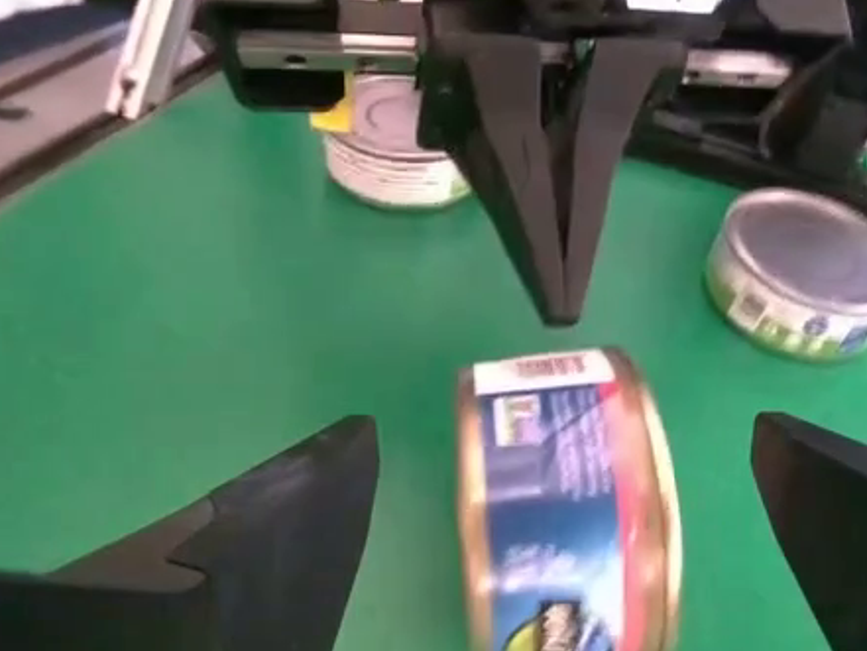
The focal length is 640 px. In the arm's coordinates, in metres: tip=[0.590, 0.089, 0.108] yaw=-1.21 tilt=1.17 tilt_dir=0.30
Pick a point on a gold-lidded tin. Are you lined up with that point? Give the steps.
Gold-lidded tin: pixel (569, 512)
Spot straight below the gripper: (549, 502)
Error right in the picture ≈ 0.004 m
Error up in the picture ≈ -0.001 m
Picture right, in the arm's axes = (cos(yaw), sin(yaw)) = (cos(-1.21), sin(-1.21)) = (0.353, -0.936)
Picture up, in the arm's axes = (-sin(yaw), cos(yaw)) = (0.936, 0.353)
Move = error right × picture right + error up × picture up = 0.004 × (0.353, -0.936) + (-0.001) × (0.936, 0.353) = (0.000, -0.004) m
New position = tip + move = (0.590, 0.089) + (0.000, -0.004) = (0.590, 0.085) m
Distance to move = √(0.000² + (-0.004)²) = 0.004 m
Lined up (within 0.02 m)? 0.004 < 0.02, so yes
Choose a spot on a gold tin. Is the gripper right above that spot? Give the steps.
Gold tin: pixel (639, 437)
Spot straight below the gripper: (549, 502)
Error right in the picture ≈ 0.018 m
Error up in the picture ≈ 0.014 m
Picture right, in the arm's axes = (cos(yaw), sin(yaw)) = (cos(-1.21), sin(-1.21)) = (0.353, -0.936)
Picture up, in the arm's axes = (-sin(yaw), cos(yaw)) = (0.936, 0.353)
Move = error right × picture right + error up × picture up = 0.018 × (0.353, -0.936) + 0.014 × (0.936, 0.353) = (0.019, -0.012) m
New position = tip + move = (0.590, 0.089) + (0.019, -0.012) = (0.609, 0.077) m
Distance to move = √(0.019² + (-0.012)²) = 0.022 m
Lined up (within 0.02 m)? 0.022 ≥ 0.02, so no
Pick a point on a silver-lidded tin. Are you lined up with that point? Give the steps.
Silver-lidded tin: pixel (809, 278)
Spot straight below the gripper: (549, 502)
Error right in the picture ≈ 0.126 m
Error up in the picture ≈ 0.145 m
Picture right, in the arm's axes = (cos(yaw), sin(yaw)) = (cos(-1.21), sin(-1.21)) = (0.353, -0.936)
Picture up, in the arm's axes = (-sin(yaw), cos(yaw)) = (0.936, 0.353)
Move = error right × picture right + error up × picture up = 0.126 × (0.353, -0.936) + 0.145 × (0.936, 0.353) = (0.180, -0.067) m
New position = tip + move = (0.590, 0.089) + (0.180, -0.067) = (0.770, 0.022) m
Distance to move = √(0.180² + (-0.067)²) = 0.192 m
Lined up (within 0.02 m)? 0.192 ≥ 0.02, so no
